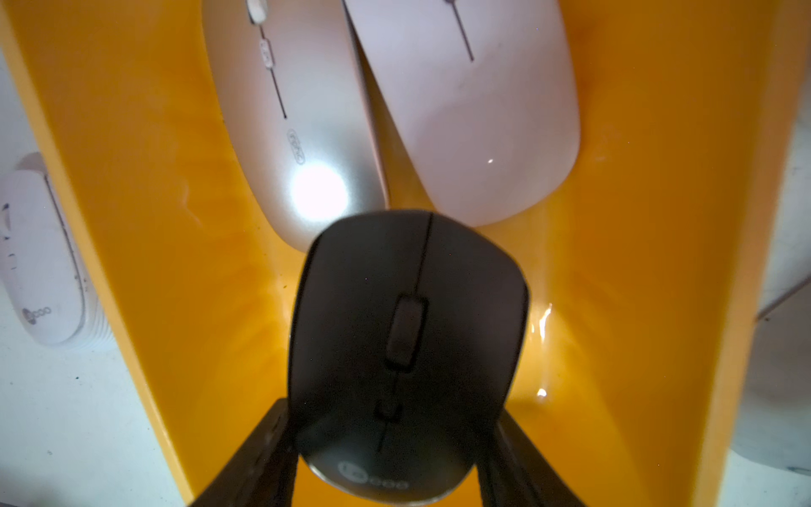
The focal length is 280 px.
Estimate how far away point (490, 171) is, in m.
0.103
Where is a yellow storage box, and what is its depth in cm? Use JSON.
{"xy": [175, 263], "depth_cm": 10.5}
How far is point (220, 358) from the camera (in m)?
0.121
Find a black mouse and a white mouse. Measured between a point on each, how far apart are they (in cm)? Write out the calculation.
Black mouse: pixel (407, 342), depth ≈ 7.5 cm
White mouse: pixel (474, 110), depth ≈ 9.7 cm
Difference in the image plane ≈ 7.1 cm
Depth difference = 9.7 - 7.5 = 2.2 cm
Straight-line distance = sqrt(difference in the image plane^2 + depth difference^2) = sqrt(7.1^2 + 2.2^2) = 7.4 cm
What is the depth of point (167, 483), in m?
0.217
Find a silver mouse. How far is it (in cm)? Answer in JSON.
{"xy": [302, 132], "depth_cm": 10.3}
